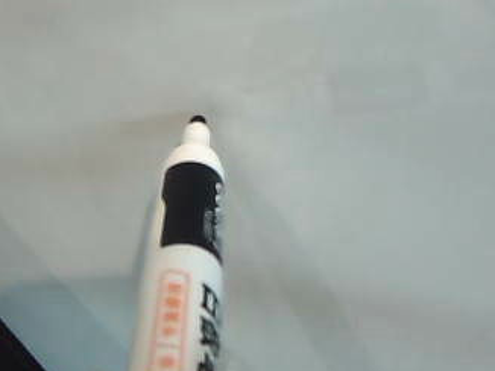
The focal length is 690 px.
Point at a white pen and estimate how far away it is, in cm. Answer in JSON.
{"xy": [175, 347], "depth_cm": 10.3}
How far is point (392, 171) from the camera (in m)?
0.15
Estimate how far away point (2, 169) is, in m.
0.27
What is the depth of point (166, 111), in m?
0.20
